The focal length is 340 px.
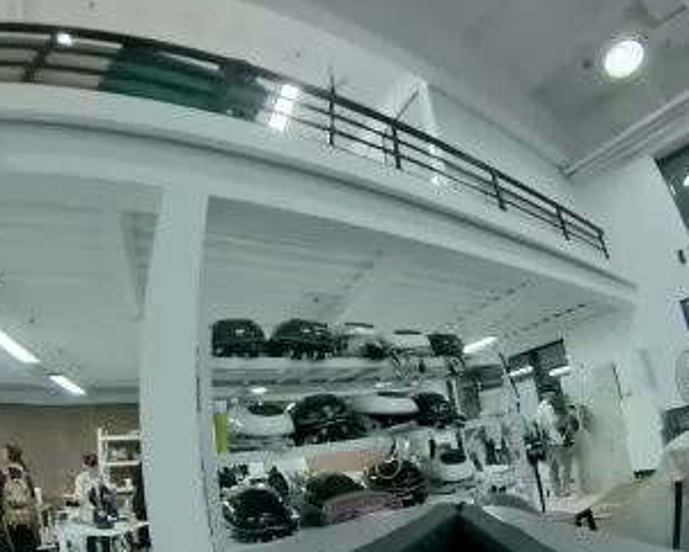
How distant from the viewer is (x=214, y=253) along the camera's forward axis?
2.704 m

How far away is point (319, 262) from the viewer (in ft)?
9.819

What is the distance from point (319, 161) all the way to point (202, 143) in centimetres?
62.4

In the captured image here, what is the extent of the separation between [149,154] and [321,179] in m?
0.916

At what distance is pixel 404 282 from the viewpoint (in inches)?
136.08

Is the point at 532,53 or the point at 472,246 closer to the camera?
the point at 472,246

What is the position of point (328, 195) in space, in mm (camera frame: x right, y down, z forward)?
(-100, -464, 2071)

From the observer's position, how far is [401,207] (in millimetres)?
2315

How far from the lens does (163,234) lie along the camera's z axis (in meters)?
1.571

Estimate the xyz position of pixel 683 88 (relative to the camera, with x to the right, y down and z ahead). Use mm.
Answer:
(4465, -3004, 3210)

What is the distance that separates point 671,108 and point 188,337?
237.98 inches

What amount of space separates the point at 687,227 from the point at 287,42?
571.5 cm

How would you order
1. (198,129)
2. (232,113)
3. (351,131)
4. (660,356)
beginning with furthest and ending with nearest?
1. (660,356)
2. (351,131)
3. (232,113)
4. (198,129)

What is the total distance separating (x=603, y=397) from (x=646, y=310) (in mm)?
1432

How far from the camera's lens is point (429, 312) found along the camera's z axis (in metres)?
4.170

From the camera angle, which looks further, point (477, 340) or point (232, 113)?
point (477, 340)

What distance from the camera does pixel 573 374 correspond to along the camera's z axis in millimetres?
4154

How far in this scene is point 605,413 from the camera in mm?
3543

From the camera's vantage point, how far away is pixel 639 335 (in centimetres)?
360.1

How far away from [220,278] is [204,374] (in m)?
1.655

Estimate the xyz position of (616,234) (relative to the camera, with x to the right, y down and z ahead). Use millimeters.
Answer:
(4026, -791, 4224)

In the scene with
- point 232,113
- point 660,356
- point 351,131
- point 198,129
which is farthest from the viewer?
point 660,356

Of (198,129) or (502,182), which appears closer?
(198,129)
